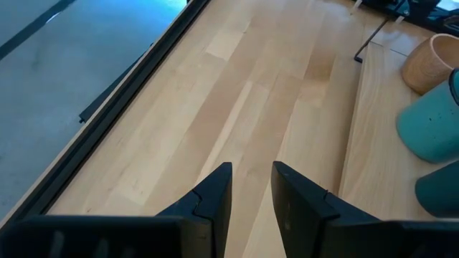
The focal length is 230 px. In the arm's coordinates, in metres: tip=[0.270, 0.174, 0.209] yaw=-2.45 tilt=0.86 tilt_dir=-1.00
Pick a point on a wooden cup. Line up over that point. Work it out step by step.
Wooden cup: pixel (432, 60)
Spot straight below the gripper: (218, 227)
Offset right in the picture ~ 0.321 m
Offset up in the picture ~ 0.230 m
Picture right, in the arm's axes = (cos(yaw), sin(yaw)) = (cos(-2.45), sin(-2.45)) = (-0.770, -0.638)
Picture up, in the arm's axes = (-sin(yaw), cos(yaw)) = (0.638, -0.770)
Move = offset right * picture right + offset up * picture up = 0.321 * (-0.770, -0.638) + 0.230 * (0.638, -0.770) = (-0.100, -0.382) m
Target = tip + move = (0.270, 0.174) + (-0.100, -0.382) = (0.170, -0.208) m
Distance to move = sqrt((-0.100)**2 + (-0.382)**2) = 0.395 m
Lined up already (within 0.02 m)? 0.395 >= 0.02, so no
